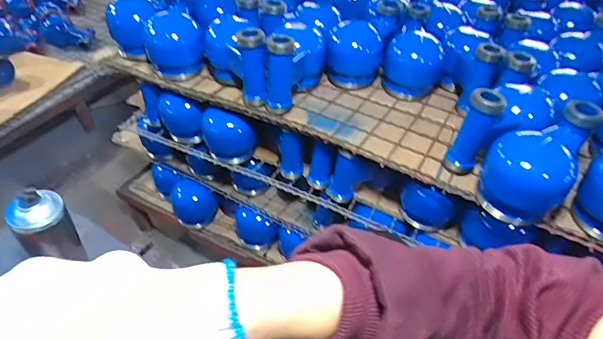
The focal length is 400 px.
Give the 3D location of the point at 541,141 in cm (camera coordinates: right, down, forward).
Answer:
(28.0, -3.2, 47.0)

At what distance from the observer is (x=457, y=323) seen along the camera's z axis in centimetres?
23.5

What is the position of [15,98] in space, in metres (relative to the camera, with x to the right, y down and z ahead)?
(-0.821, -0.205, 1.157)

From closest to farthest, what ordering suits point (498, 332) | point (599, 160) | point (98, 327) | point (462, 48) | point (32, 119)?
1. point (98, 327)
2. point (498, 332)
3. point (599, 160)
4. point (462, 48)
5. point (32, 119)

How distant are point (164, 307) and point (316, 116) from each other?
0.463m

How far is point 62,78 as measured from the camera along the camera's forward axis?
1.227 metres

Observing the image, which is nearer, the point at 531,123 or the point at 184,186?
the point at 531,123

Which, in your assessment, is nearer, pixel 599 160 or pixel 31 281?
pixel 31 281

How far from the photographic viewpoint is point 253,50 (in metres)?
0.583

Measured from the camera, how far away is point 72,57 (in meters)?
1.356

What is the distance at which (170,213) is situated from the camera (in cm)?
91.7

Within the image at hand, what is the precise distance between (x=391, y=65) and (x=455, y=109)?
12.9 cm

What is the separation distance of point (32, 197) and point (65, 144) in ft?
2.892

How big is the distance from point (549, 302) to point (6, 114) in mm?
1298

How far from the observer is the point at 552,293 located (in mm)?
229

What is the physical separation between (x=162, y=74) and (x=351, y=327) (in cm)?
60.2

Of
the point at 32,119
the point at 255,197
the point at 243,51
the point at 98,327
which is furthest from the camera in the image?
the point at 32,119

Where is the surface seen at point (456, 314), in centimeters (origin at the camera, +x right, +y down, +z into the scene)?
(9.0, 8.5, 23.5)

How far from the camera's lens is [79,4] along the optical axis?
1668 mm

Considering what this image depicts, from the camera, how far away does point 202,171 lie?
0.886 m

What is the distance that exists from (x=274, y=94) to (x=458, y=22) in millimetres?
392

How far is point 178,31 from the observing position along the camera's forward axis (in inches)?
25.87

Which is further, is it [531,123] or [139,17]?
[139,17]
